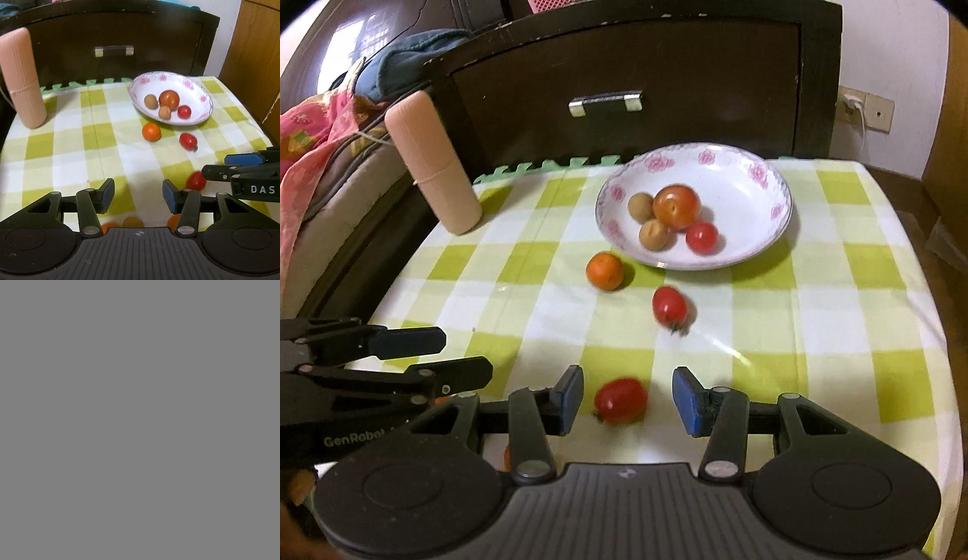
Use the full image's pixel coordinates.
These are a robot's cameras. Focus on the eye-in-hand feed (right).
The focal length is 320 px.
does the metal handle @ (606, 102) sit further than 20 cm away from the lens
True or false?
true
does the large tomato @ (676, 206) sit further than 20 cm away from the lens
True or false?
true
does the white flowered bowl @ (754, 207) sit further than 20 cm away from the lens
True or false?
true
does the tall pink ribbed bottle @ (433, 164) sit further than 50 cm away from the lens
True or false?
false
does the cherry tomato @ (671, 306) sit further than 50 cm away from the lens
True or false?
false
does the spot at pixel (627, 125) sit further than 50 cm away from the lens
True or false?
false
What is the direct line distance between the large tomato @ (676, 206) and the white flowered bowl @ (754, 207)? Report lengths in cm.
8.4
